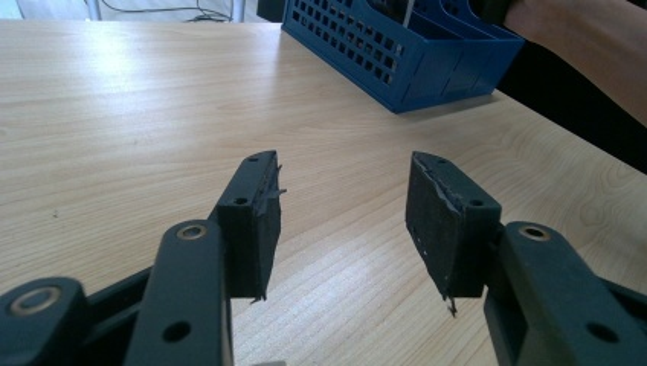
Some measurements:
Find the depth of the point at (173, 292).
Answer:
5.8 cm or so.
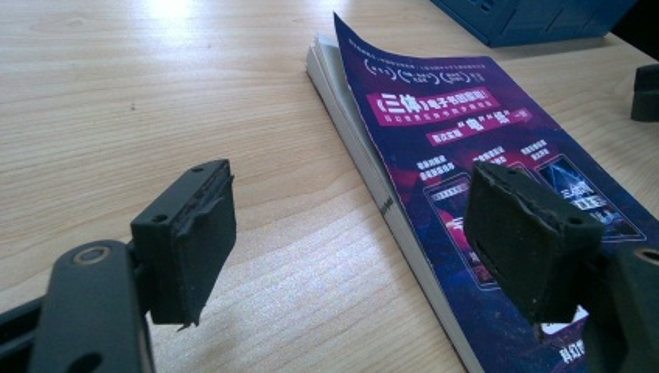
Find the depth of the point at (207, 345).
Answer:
12.5 cm or so.
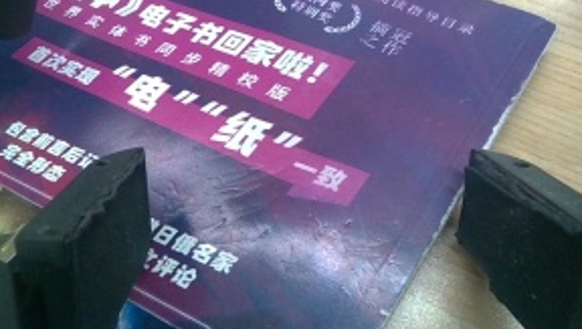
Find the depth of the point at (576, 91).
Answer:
12.4 cm or so.
